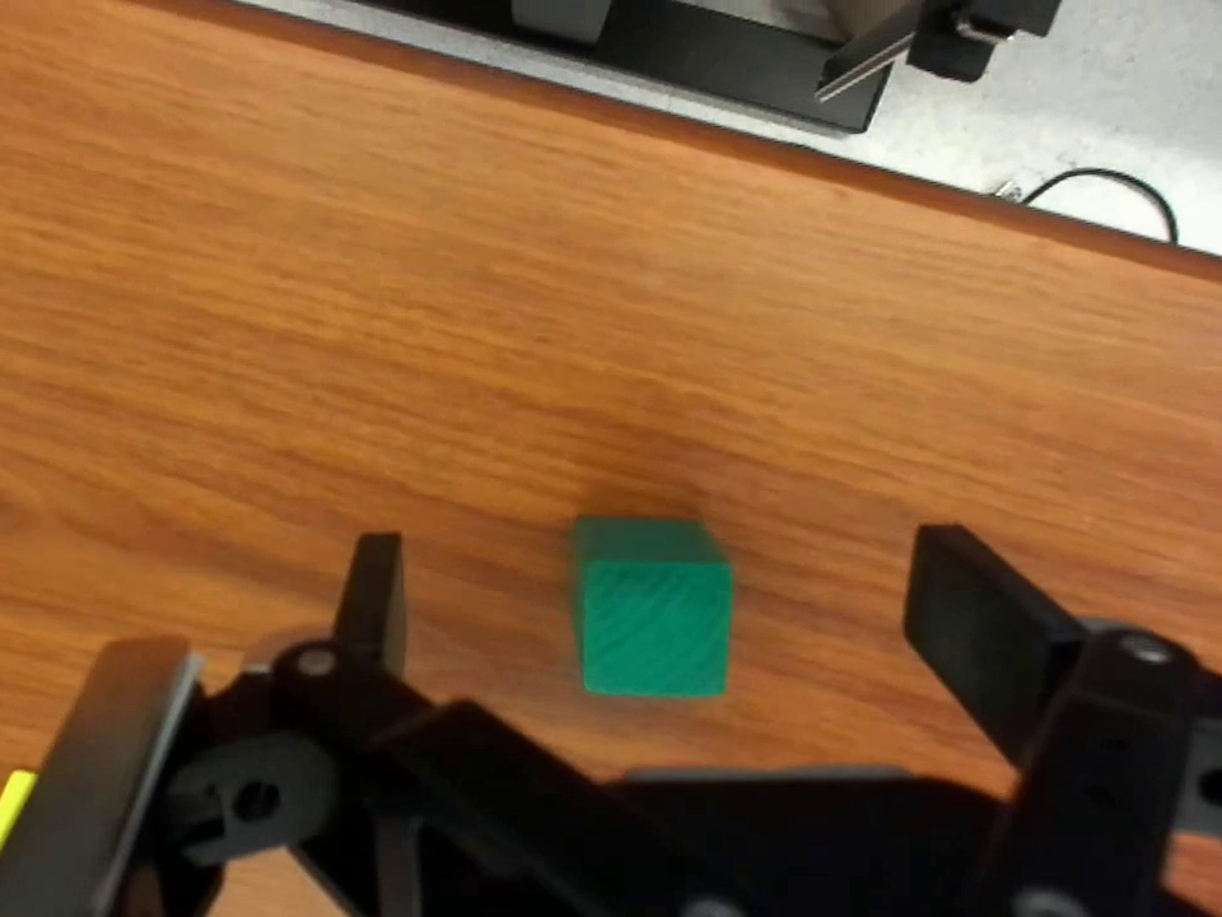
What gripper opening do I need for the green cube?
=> Roughly 0.033 meters.
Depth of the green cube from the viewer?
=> Roughly 0.194 meters.
